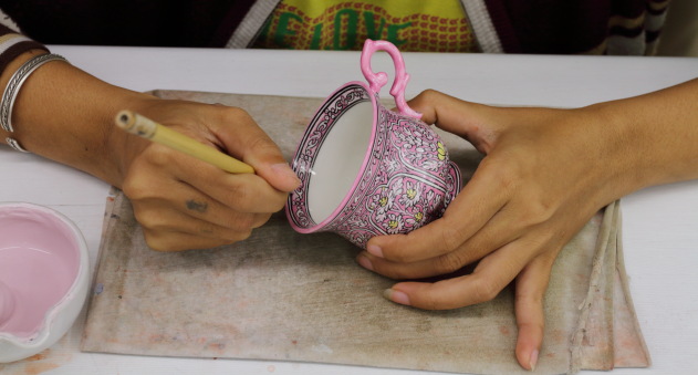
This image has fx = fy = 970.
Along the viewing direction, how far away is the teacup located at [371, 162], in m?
Maybe 0.521 meters.
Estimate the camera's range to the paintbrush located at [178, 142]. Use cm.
43.1 centimeters, roughly.
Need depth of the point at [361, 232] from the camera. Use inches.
Its depth is about 21.8 inches.
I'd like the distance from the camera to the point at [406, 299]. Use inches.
About 22.4 inches.
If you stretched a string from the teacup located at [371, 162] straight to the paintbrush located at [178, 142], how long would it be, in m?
Straight line: 0.126 meters.
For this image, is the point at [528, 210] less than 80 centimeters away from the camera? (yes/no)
Yes.
